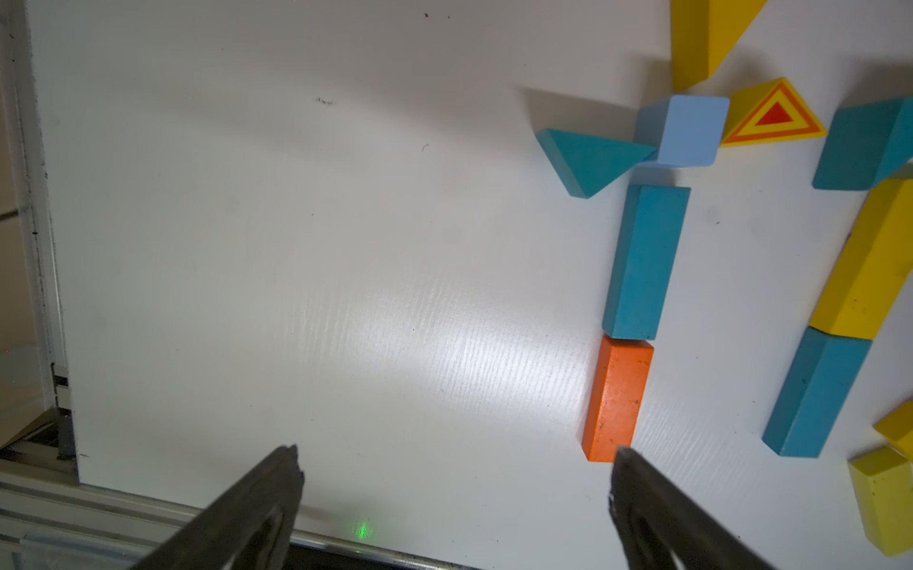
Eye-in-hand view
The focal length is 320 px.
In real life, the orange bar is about 9.0 cm long.
